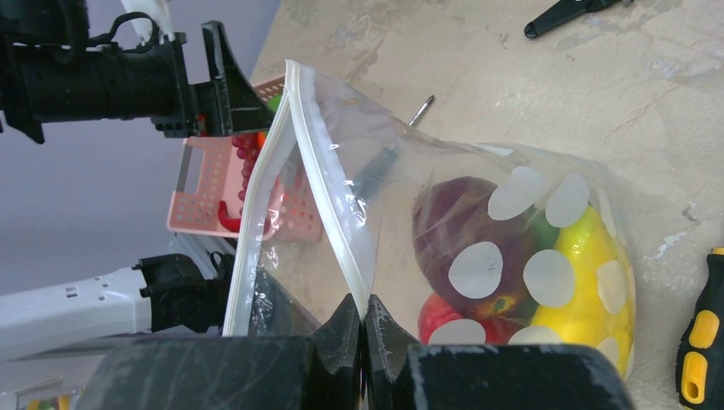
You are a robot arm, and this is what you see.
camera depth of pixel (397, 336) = 9.2 centimetres
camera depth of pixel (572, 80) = 32.3 centimetres
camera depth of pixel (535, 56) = 34.9 centimetres
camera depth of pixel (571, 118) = 31.7 centimetres
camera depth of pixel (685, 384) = 22.1 centimetres
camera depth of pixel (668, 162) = 26.8 centimetres
